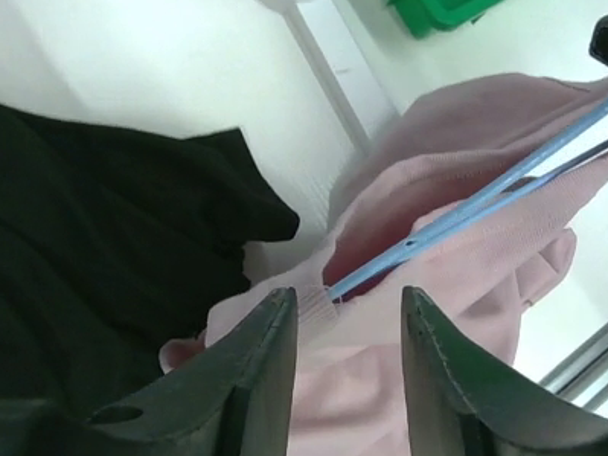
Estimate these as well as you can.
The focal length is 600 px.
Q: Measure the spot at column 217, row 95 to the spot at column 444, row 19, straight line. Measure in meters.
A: 0.176 m or so.
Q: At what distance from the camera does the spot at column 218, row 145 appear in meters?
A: That's 0.434 m.
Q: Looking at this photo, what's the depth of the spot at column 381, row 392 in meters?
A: 0.380 m.
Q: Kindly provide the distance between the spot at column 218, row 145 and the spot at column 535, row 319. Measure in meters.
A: About 0.288 m, straight-line.
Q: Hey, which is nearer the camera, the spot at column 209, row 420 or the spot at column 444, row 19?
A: I'd say the spot at column 209, row 420.
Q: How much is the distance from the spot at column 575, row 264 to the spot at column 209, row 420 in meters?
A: My estimate is 0.483 m.
